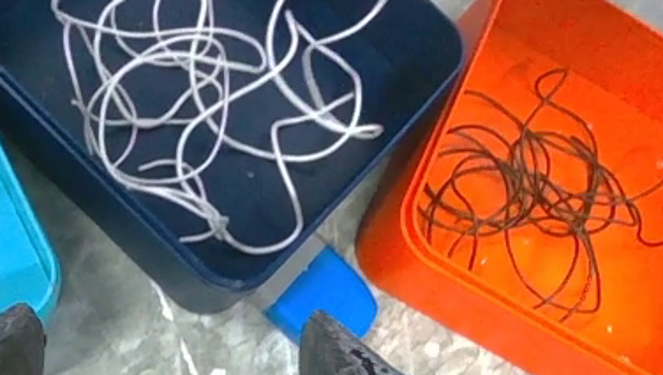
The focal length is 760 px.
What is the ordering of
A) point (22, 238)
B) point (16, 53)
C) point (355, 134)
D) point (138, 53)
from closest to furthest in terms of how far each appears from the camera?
point (22, 238) → point (16, 53) → point (138, 53) → point (355, 134)

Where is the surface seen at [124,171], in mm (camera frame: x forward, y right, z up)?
(360, -101, 8)

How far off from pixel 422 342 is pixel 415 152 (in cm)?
9.5

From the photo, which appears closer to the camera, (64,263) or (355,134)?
(64,263)

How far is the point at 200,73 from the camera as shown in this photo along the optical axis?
1.286ft

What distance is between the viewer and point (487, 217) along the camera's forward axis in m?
0.41

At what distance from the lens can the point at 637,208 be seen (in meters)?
0.47

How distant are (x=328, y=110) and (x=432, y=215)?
0.08 m

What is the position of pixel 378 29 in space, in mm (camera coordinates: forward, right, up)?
(425, 23, 85)

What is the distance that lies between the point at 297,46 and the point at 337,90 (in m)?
0.03

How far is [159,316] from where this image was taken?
1.134 ft

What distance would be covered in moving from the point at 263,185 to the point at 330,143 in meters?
0.05

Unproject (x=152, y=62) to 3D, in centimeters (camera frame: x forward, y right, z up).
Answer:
(38.5, -9.2, 6.4)

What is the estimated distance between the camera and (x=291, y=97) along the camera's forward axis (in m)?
0.41

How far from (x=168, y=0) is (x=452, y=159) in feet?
0.57

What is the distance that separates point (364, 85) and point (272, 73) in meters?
0.05

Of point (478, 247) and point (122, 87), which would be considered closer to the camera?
point (122, 87)

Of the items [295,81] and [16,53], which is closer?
[16,53]

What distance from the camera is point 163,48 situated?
1.278 ft

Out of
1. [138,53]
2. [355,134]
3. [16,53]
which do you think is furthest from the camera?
[355,134]

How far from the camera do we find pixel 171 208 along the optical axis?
36.3 centimetres

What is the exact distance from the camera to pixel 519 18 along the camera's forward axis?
465 mm

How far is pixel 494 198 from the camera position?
1.420 ft
